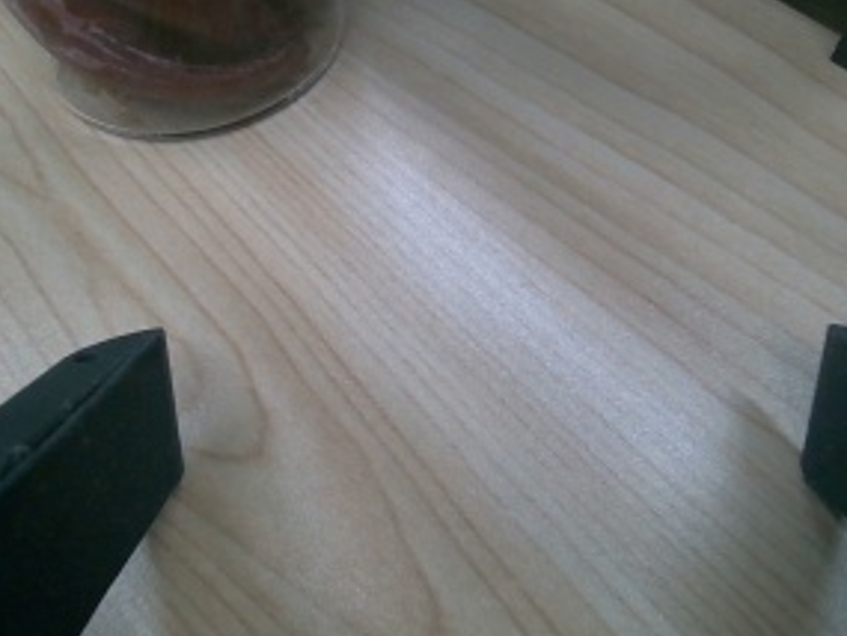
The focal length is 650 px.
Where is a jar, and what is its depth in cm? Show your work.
Pixel: (188, 31)
Opposite edges: (40, 41), (337, 41)
Span in pixels = 337 - 40 = 297 px
Physical span: about 5.3 cm
Depth = focal length * physical span / span in pixels = 650 * 5.3 / 297 = 11.6 cm
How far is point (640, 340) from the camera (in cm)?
10.5
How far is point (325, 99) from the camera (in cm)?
12.9
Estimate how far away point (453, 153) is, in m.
0.12
